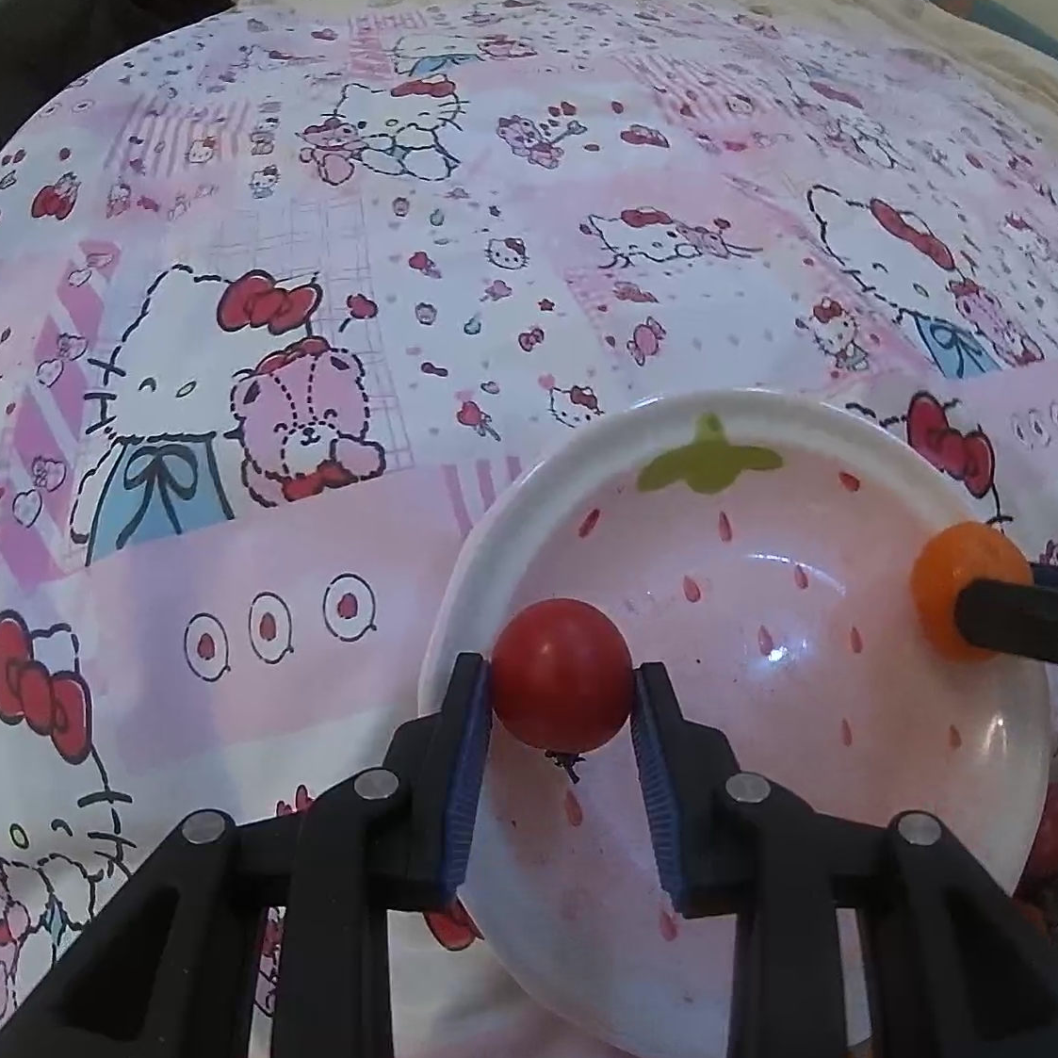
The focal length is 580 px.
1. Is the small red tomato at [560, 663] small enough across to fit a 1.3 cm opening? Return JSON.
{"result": false}
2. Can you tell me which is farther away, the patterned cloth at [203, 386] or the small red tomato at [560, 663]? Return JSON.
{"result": "patterned cloth"}
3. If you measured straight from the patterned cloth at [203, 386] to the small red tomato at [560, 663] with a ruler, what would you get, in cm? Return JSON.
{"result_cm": 14.6}
